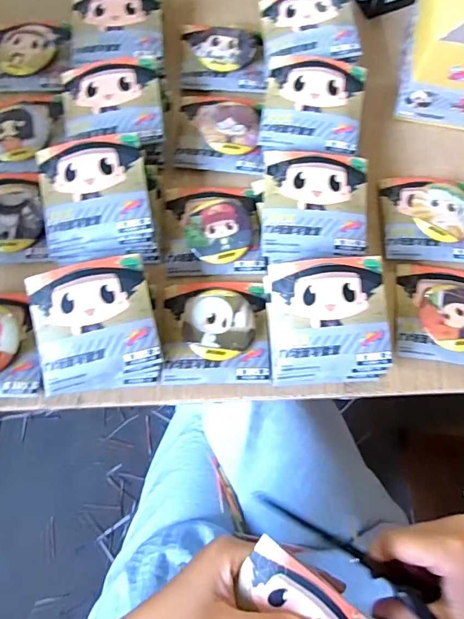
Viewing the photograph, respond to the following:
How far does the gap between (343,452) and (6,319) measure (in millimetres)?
357

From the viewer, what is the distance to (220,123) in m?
0.381

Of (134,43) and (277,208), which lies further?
(134,43)

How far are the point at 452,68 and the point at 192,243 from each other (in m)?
0.259

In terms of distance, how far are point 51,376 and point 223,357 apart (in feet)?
0.407

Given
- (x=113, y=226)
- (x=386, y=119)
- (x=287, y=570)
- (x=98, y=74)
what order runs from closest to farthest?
(x=287, y=570) → (x=113, y=226) → (x=98, y=74) → (x=386, y=119)

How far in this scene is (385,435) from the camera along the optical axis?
1123 mm

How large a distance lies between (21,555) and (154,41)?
1023mm

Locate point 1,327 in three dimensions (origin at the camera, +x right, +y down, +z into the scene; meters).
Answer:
(-0.175, 0.013, 0.326)

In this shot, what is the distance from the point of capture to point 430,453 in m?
0.860

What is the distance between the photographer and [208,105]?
396mm

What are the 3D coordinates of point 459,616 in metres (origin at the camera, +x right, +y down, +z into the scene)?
(0.138, 0.186, 0.262)

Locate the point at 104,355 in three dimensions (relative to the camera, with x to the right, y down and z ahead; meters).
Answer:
(-0.090, 0.032, 0.302)

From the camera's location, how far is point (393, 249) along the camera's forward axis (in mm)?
360

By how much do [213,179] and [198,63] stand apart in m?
0.125

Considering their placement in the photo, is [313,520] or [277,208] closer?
[277,208]

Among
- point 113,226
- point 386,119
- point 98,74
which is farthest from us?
point 386,119

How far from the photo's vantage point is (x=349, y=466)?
1.495 ft

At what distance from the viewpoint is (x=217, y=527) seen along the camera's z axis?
1.429ft

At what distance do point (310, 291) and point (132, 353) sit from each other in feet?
0.442

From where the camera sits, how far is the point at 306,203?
334mm

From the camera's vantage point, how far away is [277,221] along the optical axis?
1.101 ft

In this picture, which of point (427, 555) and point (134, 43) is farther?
point (134, 43)
